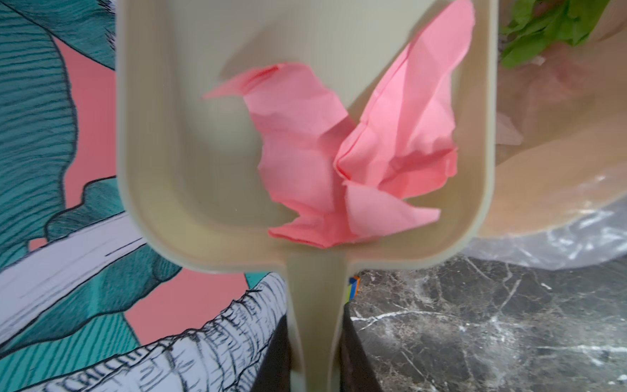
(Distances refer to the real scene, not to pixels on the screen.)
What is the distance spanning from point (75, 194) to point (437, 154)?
1.105ft

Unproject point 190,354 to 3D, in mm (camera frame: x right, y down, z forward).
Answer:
(-153, 183, 301)

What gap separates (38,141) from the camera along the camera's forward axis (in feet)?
0.79

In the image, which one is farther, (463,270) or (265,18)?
(463,270)

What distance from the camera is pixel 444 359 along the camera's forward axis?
35.8cm

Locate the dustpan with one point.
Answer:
(158, 141)

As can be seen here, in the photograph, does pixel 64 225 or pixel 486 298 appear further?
pixel 486 298

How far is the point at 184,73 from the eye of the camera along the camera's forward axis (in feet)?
0.29

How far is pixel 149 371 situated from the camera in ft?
0.88

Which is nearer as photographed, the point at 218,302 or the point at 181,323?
the point at 181,323

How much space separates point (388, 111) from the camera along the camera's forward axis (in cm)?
9.2

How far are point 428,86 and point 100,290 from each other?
33.6 cm

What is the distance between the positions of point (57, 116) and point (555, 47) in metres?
0.50

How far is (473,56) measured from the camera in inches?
3.39

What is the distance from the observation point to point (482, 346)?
1.069 ft

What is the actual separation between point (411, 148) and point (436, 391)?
43.0cm

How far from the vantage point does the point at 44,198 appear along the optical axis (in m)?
0.23

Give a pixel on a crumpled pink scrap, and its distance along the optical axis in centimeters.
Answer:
(350, 144), 9.3 centimeters

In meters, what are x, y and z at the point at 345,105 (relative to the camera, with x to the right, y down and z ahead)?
(0.012, -0.032, 0.090)
